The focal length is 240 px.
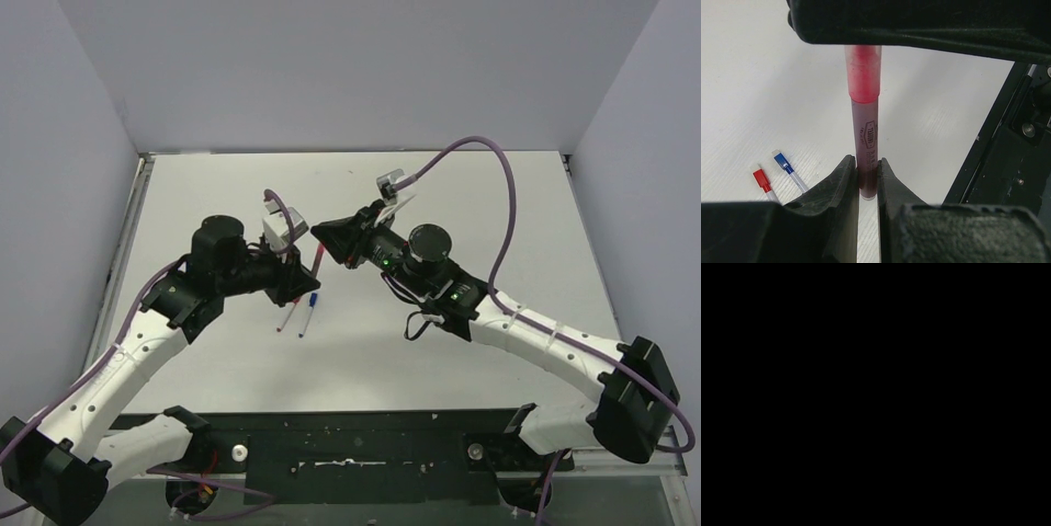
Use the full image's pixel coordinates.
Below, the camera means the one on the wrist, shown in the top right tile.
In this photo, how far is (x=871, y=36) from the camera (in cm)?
6.5

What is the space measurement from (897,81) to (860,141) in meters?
0.335

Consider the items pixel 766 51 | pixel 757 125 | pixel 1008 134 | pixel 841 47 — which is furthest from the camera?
pixel 1008 134

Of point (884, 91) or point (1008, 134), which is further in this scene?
point (1008, 134)

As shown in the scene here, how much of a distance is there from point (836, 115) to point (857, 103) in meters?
0.296

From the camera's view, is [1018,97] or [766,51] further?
[1018,97]

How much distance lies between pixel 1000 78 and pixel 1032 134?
131 mm

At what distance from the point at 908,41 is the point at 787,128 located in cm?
33.2

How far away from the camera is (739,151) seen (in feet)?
1.121

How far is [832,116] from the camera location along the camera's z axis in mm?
387

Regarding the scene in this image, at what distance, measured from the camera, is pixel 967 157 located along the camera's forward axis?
43.0 centimetres

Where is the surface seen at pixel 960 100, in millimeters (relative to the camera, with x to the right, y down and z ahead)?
(160, -59, 454)

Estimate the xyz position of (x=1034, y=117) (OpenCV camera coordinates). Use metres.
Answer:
(0.321, -0.028, 0.475)

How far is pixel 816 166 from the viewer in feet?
1.185

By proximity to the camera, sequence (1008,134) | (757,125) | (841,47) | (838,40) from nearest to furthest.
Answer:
(838,40)
(757,125)
(841,47)
(1008,134)

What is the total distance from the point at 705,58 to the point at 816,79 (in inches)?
6.68

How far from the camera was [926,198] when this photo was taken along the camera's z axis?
39.0 centimetres

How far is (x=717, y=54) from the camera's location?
14.59 inches

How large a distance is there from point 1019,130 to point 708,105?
0.542m

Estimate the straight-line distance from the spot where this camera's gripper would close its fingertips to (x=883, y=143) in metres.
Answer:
0.247

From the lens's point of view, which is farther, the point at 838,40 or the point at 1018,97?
the point at 1018,97

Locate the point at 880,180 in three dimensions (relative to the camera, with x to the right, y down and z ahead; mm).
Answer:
(2, 21, 102)

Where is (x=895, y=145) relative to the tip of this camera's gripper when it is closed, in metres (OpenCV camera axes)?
(0.037, 0.005, 0.251)

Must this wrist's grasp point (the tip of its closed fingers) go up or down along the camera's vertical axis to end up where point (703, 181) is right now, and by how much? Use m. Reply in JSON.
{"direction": "down", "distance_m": 0.051}

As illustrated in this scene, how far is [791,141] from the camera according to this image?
362 millimetres

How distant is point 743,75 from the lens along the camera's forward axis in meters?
0.371

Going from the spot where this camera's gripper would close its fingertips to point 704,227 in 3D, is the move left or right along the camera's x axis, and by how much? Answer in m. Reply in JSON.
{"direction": "left", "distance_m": 0.019}
